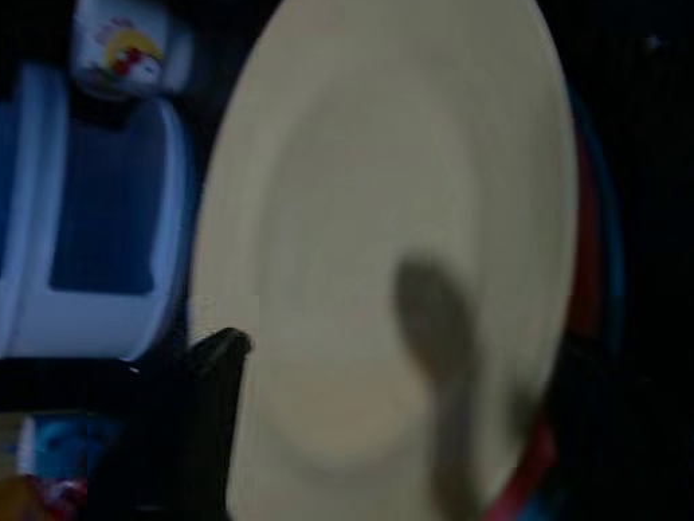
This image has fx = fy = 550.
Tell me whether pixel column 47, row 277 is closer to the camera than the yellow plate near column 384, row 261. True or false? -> false
